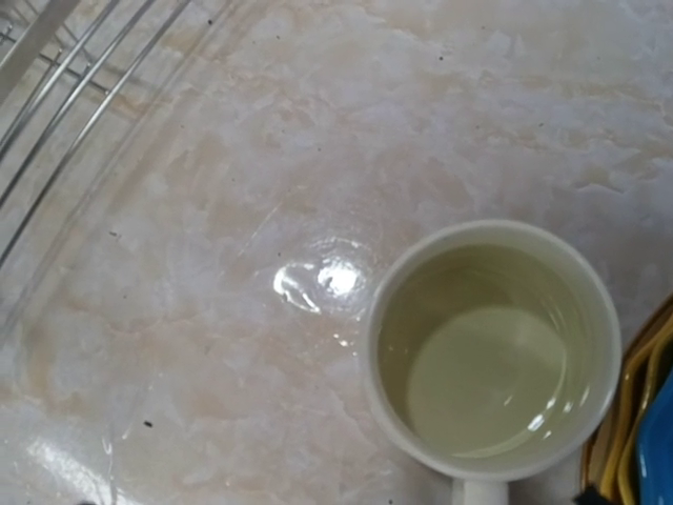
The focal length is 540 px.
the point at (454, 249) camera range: 7.5 inches
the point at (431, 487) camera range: 9.5 inches
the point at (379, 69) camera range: 11.9 inches
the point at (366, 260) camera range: 10.8 inches
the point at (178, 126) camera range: 12.3 inches
